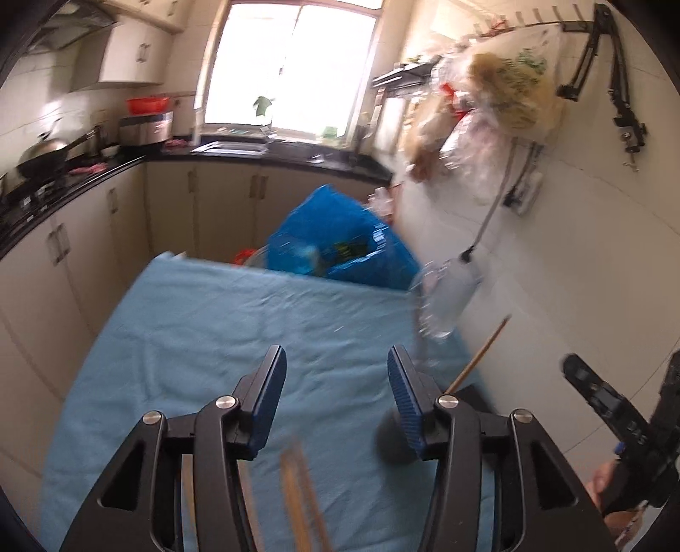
Q: Say the depth of the cup near <383, 440>. A rough figure will do.
A: Roughly 12 inches.
Q: Does the blue plastic bag near <340, 238> or the point at <174, 115> sit farther from the camera?
A: I think the point at <174, 115>.
Q: From where this photo was taken, how far away is the point at <292, 86>? A rough figure will do.
A: I'd say 58 inches.
Q: Work out whether the point at <298, 480> or the point at <553, 336> is the more distant one.
A: It's the point at <553, 336>.
Q: Tell me how far it is between the point at <415, 85> and the cup near <383, 440>. A rough figure will do.
A: About 59 inches, straight-line.
Q: quick q: the point at <415, 85> under 80 inches from the cam? Write 1 for yes and 0 for no.
A: 1
Q: Estimate depth: the point at <316, 443>. A rough figure will do.
A: About 11 inches.
Q: Please report the distance between the lens and the point at <500, 102>. A rough figure will do.
A: Its depth is about 14 inches.
